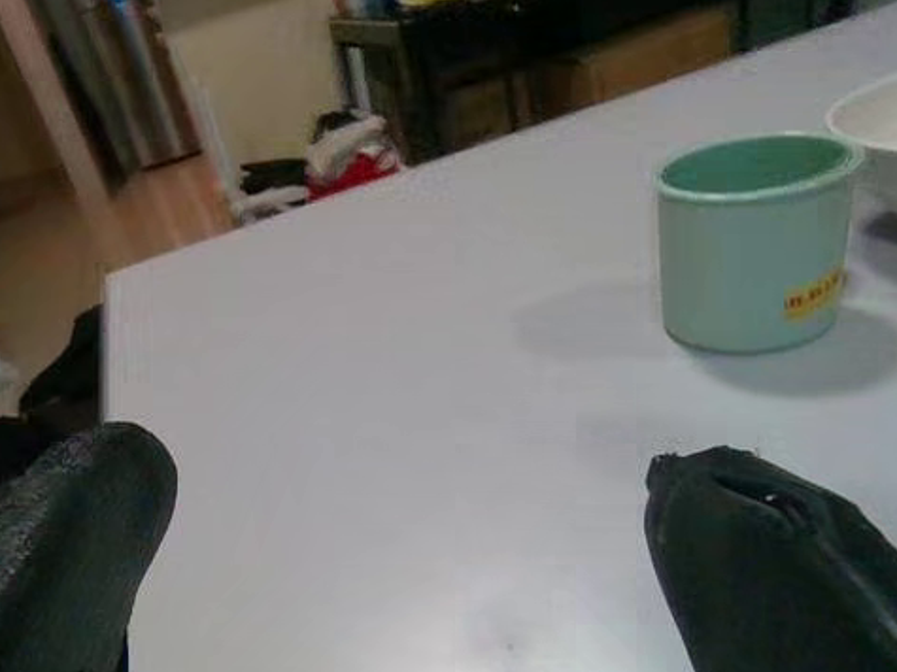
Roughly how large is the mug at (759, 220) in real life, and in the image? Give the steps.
Physical size ≈ 10.7 cm
Endpoints: (759, 136), (759, 352)
Size in pixels = 352 - 136 = 216 px
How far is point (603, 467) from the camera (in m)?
0.330
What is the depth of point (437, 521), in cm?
32.9
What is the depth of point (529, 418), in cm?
37.1
